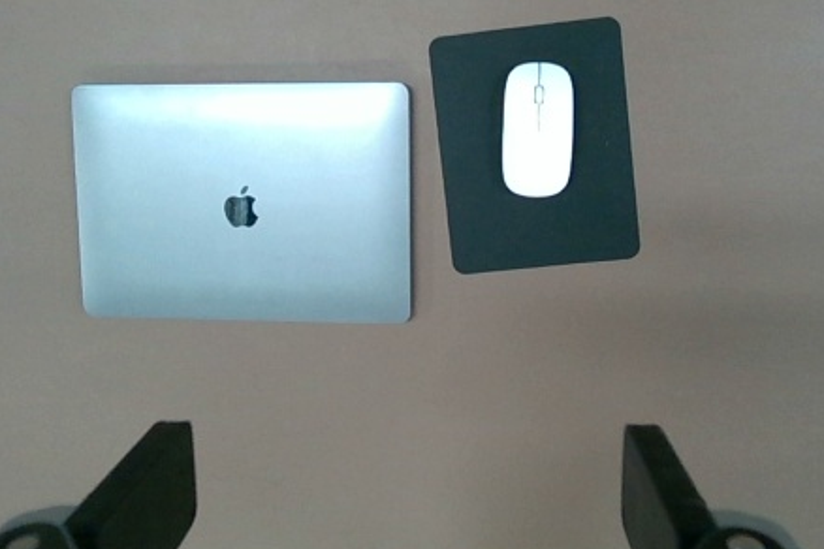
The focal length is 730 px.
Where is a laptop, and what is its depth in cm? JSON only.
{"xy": [245, 205], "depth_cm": 64.6}
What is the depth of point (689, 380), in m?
0.64
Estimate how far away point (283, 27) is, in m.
0.64
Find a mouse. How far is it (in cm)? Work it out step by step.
Location: (537, 128)
Endpoints: (537, 62), (537, 196)
Apparent span = 196 - 62 = 134 px
Real span: about 11.2 cm
Depth = focal length * real span / apparent span = 730 * 11.2 / 134 = 61.0 cm
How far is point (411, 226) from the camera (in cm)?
64.2
